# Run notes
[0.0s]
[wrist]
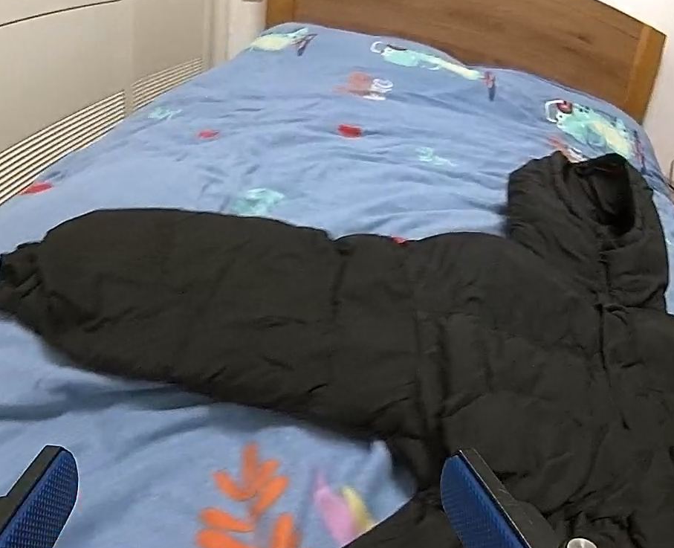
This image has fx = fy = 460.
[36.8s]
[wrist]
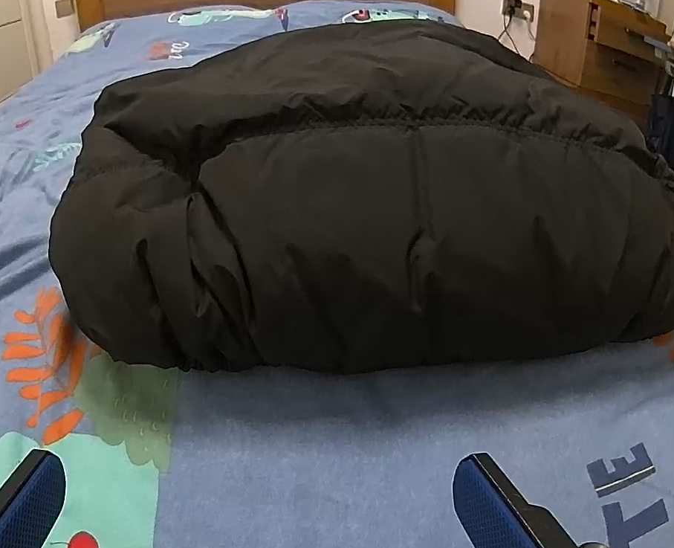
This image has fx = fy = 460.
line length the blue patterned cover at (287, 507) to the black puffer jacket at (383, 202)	0.18 m
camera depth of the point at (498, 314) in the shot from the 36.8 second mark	0.27 m
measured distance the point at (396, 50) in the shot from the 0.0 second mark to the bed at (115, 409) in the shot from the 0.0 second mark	1.25 m
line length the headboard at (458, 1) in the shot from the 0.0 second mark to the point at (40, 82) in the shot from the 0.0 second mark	1.42 m
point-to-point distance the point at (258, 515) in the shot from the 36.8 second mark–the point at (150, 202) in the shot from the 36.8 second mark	0.20 m
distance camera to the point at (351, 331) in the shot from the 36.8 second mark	0.27 m
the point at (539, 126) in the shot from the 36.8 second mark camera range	0.30 m
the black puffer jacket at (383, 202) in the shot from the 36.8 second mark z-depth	0.27 m
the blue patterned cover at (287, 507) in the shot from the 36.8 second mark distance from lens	0.23 m
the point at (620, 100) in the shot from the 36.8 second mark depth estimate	1.66 m
